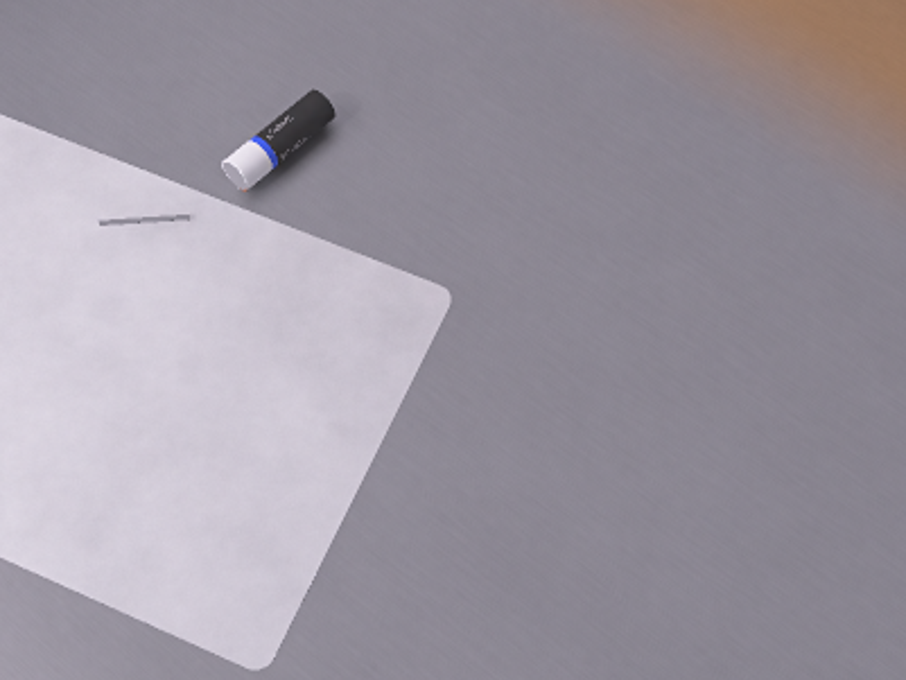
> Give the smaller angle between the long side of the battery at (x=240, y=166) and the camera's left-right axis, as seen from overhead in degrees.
47
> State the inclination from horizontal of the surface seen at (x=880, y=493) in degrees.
0
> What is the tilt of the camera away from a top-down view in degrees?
29
